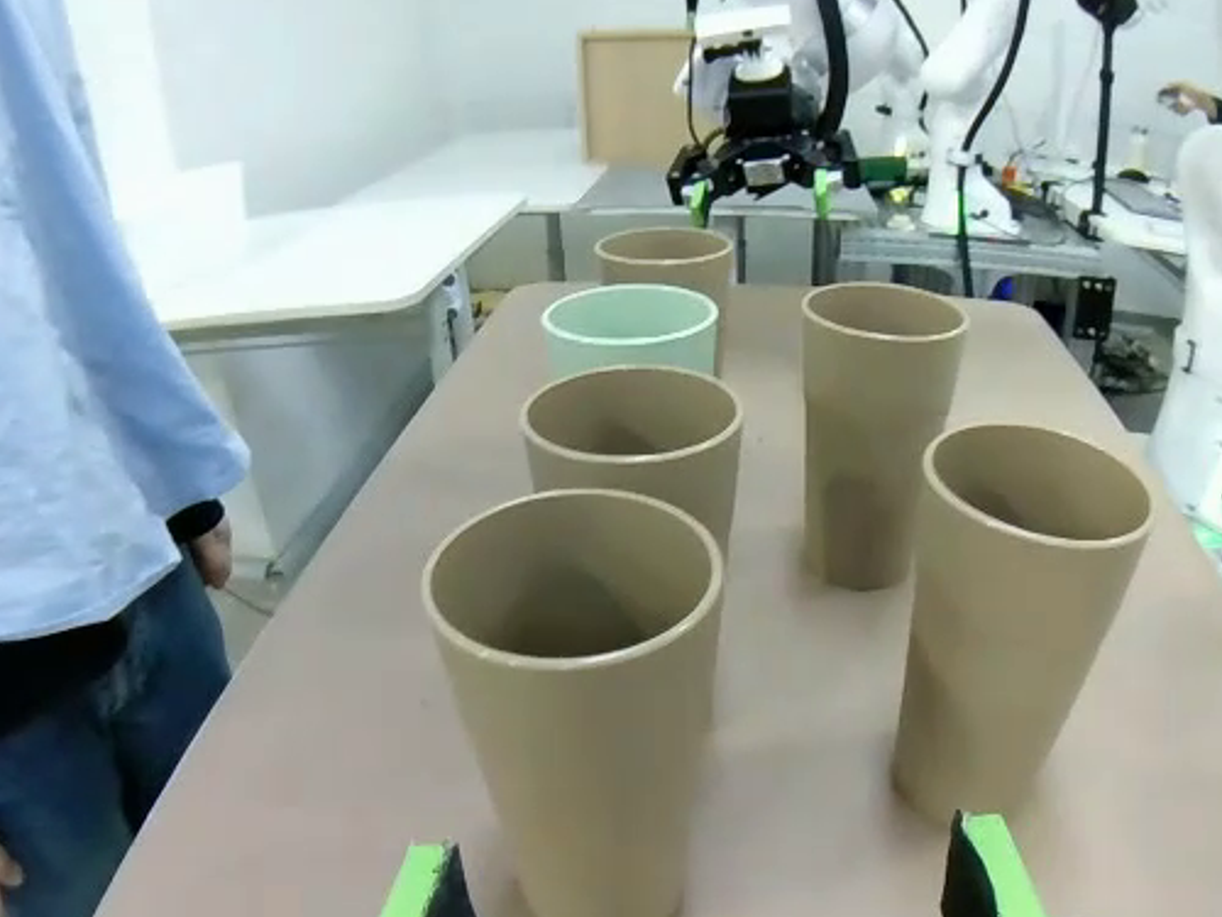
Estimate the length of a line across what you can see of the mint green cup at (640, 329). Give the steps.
Physical size ≈ 8.3 cm
Endpoints: (546, 333), (717, 327)
Apparent size = √((717 − 546)² + (333 − 327)²) = 171 px
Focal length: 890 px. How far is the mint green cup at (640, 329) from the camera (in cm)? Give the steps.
Depth = focal length × physical size / apparent size = 890 × 8.3 / 171 = 43.2 cm
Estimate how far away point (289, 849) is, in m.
0.370
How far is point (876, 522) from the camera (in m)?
0.475
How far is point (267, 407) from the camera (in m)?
2.122
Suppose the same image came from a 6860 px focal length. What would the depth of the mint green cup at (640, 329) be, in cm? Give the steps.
Depth = focal length × physical size / apparent size = 6860 × 8.3 / 171 = 333.0 cm
